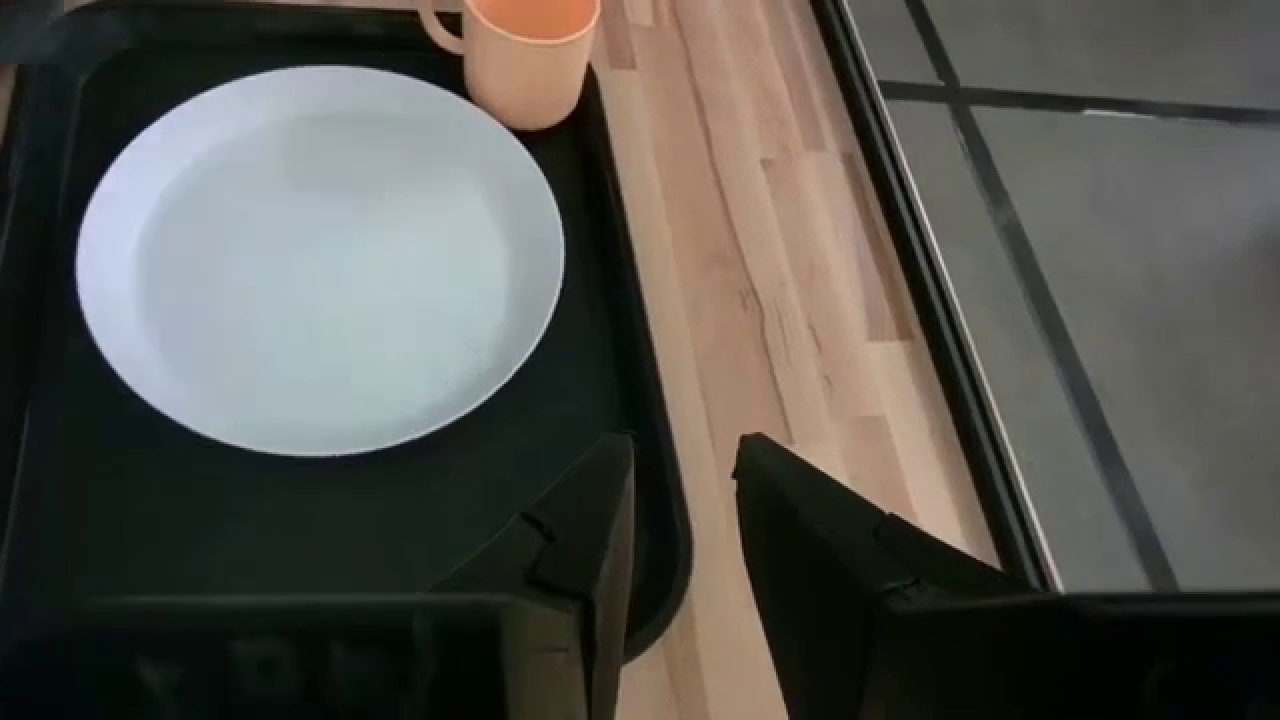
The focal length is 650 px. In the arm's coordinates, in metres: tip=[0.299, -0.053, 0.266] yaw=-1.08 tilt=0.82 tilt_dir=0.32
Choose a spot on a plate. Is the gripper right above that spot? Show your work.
Plate: pixel (323, 263)
Going straight down, the gripper lands at: (566, 605)
Error right in the image ≈ -0.158 m
Error up in the image ≈ 0.189 m
Image right, in the arm's axes = (cos(yaw), sin(yaw)) = (cos(-1.08), sin(-1.08)) = (0.471, -0.882)
Image up, in the arm's axes = (-sin(yaw), cos(yaw)) = (0.882, 0.471)
Move = error right · image right + error up · image up = -0.158 · (0.471, -0.882) + 0.189 · (0.882, 0.471) = (0.092, 0.228) m
Target = tip + move = (0.299, -0.053) + (0.092, 0.228) = (0.391, 0.175) m
Length of the move = √(0.092² + 0.228²) = 0.246 m
Lined up (within 0.02 m)? 0.246 ≥ 0.02, so no
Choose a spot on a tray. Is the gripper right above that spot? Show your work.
Tray: pixel (61, 503)
Going straight down, the gripper lands at: (566, 605)
Error right in the image ≈ -0.253 m
Error up in the image ≈ 0.041 m
Image right, in the arm's axes = (cos(yaw), sin(yaw)) = (cos(-1.08), sin(-1.08)) = (0.471, -0.882)
Image up, in the arm's axes = (-sin(yaw), cos(yaw)) = (0.882, 0.471)
Move = error right · image right + error up · image up = -0.253 · (0.471, -0.882) + 0.041 · (0.882, 0.471) = (-0.083, 0.242) m
Target = tip + move = (0.299, -0.053) + (-0.083, 0.242) = (0.216, 0.189) m
Length of the move = √((-0.083)² + 0.242²) = 0.256 m
Lined up (within 0.02 m)? 0.256 ≥ 0.02, so no
